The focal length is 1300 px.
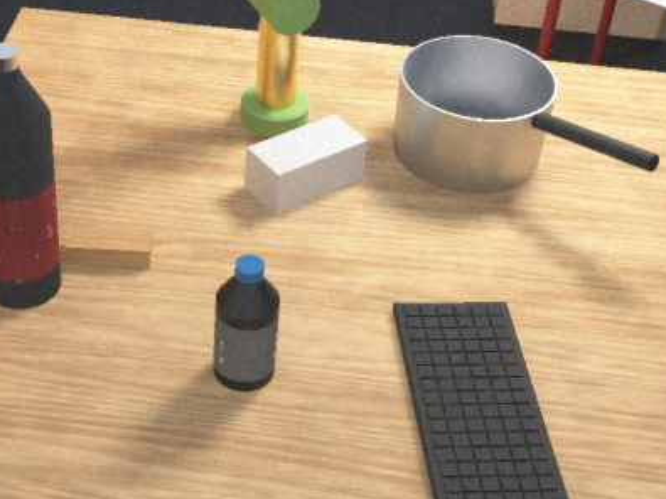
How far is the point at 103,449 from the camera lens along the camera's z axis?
1298mm

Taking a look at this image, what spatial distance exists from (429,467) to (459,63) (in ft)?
2.177

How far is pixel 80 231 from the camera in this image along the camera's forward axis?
151.0 centimetres

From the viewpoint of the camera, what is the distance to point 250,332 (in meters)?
1.319

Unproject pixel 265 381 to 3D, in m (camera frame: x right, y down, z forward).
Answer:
(-0.072, 0.140, 1.379)

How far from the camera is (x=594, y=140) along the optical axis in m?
1.560

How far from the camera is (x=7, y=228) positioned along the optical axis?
136.2 centimetres

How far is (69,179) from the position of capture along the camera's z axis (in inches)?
63.96

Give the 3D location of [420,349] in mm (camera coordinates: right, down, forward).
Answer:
(94, 108, 1422)

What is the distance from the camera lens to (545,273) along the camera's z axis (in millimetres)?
1563

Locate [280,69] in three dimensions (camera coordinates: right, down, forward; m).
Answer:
(-0.068, -0.232, 1.677)

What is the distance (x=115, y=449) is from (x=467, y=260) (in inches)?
19.76

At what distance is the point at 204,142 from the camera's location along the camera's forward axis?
1709 millimetres

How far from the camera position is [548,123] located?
1.602 meters
